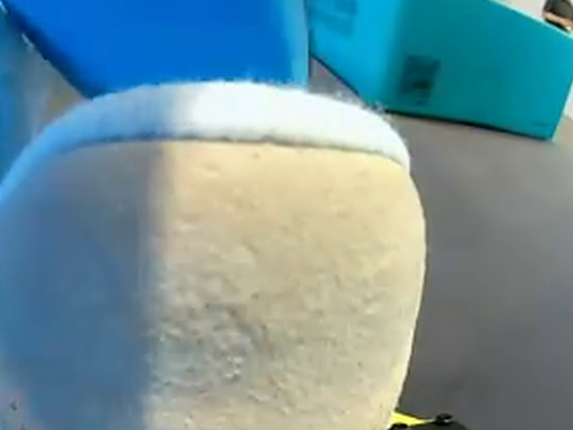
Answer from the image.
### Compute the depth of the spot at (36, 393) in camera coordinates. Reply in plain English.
About 46 mm.

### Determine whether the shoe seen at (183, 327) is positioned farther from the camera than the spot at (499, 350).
no

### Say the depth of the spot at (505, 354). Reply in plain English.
It's roughly 188 mm from the lens.

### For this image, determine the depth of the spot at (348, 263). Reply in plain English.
Close to 54 mm.

